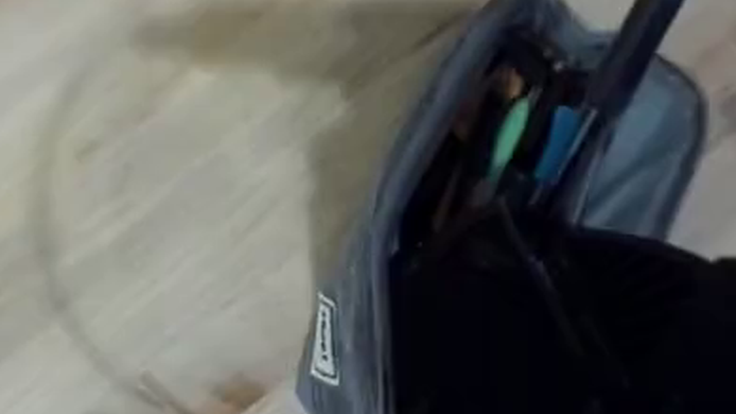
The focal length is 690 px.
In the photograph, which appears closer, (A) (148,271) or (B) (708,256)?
(A) (148,271)

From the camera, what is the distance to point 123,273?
1.081 feet

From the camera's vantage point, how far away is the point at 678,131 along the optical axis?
282 mm

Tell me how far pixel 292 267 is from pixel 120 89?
117mm

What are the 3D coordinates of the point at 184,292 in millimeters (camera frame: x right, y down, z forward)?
(-88, 41, 333)

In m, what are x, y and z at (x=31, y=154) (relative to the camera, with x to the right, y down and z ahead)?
(-0.157, -0.025, 0.321)

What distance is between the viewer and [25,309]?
0.326 m

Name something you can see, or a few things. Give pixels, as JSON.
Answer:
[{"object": "pouch", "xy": [530, 150]}, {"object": "thin black stick pen", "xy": [646, 10]}]

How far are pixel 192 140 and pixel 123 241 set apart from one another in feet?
0.188

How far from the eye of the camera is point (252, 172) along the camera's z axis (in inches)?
13.07

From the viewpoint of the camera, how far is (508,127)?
0.307 meters

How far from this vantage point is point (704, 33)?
0.351 metres

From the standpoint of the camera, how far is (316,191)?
336mm

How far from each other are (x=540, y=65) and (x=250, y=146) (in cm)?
14.2

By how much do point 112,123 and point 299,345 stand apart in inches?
5.46

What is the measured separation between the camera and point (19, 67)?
31.7 cm

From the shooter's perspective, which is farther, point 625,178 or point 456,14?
point 456,14
